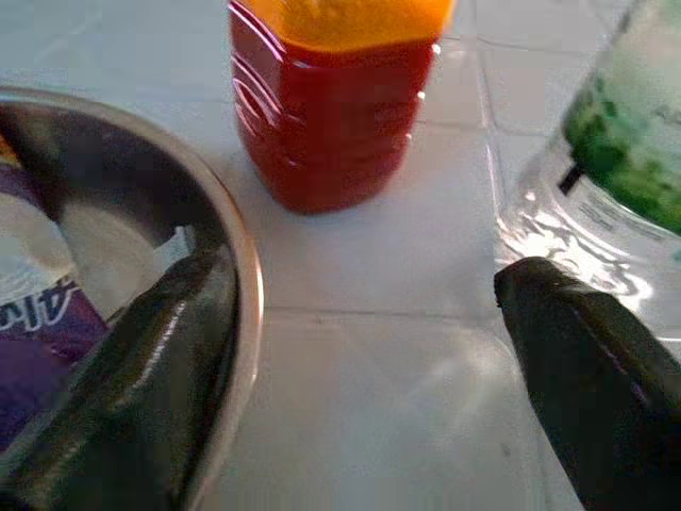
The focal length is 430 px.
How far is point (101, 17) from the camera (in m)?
0.236
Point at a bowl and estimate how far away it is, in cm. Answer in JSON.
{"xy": [131, 164], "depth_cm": 12.9}
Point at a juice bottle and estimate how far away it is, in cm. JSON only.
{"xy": [332, 71], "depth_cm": 12.4}
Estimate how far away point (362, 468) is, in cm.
11.6
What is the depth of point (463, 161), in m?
0.201
